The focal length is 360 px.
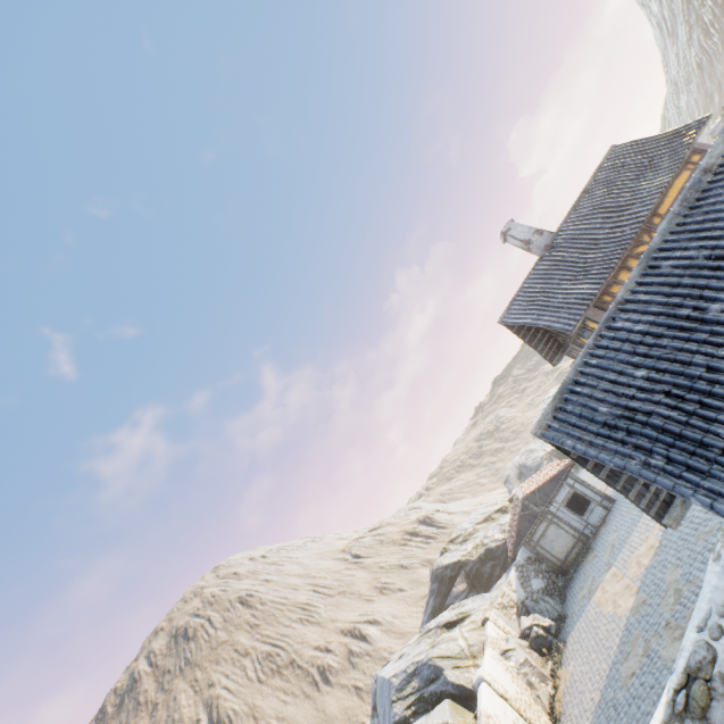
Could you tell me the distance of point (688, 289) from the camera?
19.1 ft

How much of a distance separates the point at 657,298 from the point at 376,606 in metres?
59.9

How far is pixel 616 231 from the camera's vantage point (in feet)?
48.1

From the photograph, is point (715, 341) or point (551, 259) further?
point (551, 259)

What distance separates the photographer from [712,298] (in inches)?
216

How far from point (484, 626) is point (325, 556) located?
65149mm

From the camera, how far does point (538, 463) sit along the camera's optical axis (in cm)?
4351

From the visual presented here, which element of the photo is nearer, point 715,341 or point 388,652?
point 715,341

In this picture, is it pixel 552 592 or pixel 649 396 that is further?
pixel 552 592

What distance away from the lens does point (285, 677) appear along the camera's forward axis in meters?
48.2

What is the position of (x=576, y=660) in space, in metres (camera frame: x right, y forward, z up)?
(9.37, 15.89, -13.04)

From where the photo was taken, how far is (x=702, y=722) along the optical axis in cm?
527

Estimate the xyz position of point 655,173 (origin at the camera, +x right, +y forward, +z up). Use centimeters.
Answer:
(1191, 1476, 765)

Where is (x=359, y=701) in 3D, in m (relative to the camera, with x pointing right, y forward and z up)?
(-0.23, 39.73, -37.10)

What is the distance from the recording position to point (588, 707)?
43.2 feet

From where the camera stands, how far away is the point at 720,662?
217 inches

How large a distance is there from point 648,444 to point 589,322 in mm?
11306

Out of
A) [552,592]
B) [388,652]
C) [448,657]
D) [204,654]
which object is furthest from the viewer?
[204,654]

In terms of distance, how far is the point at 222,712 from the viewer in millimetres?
47284

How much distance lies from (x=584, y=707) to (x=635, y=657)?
10.0ft

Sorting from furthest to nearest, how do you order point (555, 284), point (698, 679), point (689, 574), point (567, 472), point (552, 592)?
1. point (567, 472)
2. point (552, 592)
3. point (555, 284)
4. point (689, 574)
5. point (698, 679)

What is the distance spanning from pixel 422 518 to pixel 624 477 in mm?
68729

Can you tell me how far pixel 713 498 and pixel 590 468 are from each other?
2.49m
